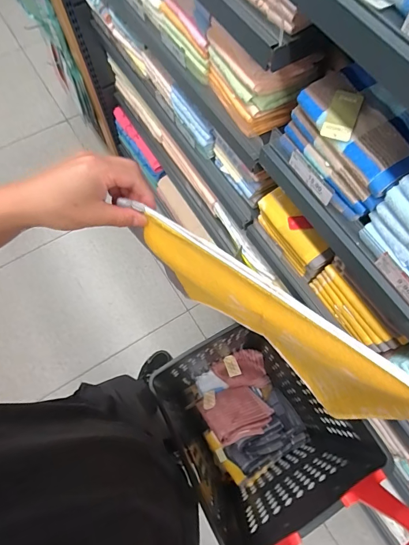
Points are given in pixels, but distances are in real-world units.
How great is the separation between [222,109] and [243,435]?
902 mm

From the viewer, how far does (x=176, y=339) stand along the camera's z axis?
156.2cm

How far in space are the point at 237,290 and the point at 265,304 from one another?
34 millimetres

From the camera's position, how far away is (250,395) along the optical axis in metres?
1.219

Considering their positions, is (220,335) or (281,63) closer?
(281,63)

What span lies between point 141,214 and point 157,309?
50.28 inches

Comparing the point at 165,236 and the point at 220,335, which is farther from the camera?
the point at 220,335

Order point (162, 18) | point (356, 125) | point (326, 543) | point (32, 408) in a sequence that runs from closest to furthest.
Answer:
1. point (32, 408)
2. point (356, 125)
3. point (162, 18)
4. point (326, 543)

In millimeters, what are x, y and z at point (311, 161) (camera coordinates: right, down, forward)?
(173, -177, 578)

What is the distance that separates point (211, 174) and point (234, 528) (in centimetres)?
104.0

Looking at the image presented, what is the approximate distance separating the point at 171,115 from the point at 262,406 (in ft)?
3.131

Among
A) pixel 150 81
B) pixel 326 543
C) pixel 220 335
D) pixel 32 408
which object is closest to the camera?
pixel 32 408

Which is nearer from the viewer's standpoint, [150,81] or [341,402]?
[341,402]

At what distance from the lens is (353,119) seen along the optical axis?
0.507 m

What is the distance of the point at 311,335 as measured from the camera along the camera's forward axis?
1.133ft

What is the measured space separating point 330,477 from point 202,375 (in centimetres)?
58.8

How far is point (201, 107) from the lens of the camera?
2.897 feet

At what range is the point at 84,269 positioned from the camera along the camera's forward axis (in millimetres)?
1753

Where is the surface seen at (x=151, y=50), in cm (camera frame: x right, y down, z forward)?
(-14.5, -61.6, 103.1)

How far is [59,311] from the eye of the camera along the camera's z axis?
1712 millimetres

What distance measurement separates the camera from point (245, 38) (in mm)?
573

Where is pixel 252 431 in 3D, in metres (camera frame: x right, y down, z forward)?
(0.149, 0.492, 1.098)

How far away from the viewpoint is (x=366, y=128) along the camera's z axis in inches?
19.70
